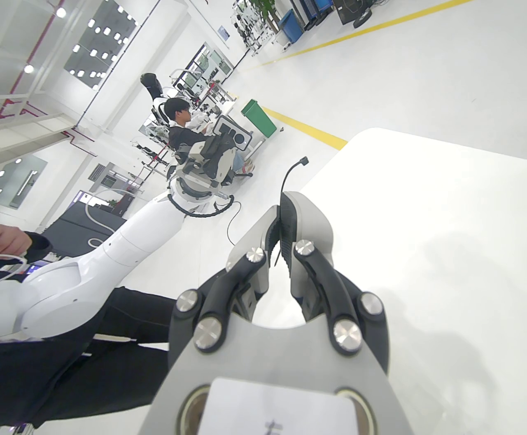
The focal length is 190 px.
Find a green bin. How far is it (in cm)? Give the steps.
Pixel: (251, 111)
Endpoints: (246, 105), (273, 131)
Apparent span = sqrt((273 - 246)^2 + (131 - 105)^2) = 37 px
Actual span: about 48.5 cm
Distance = focal length * actual span / apparent span = 190 * 48.5 / 37 = 249.1 cm
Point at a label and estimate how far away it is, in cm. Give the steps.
Pixel: (239, 407)
Endpoints: (205, 406), (353, 406)
Apparent span = 353 - 205 = 148 px
Actual span: about 3.5 cm
Distance = focal length * actual span / apparent span = 190 * 3.5 / 148 = 4.5 cm
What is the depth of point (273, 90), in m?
3.65
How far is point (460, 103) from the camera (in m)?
1.07
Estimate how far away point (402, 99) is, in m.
1.39
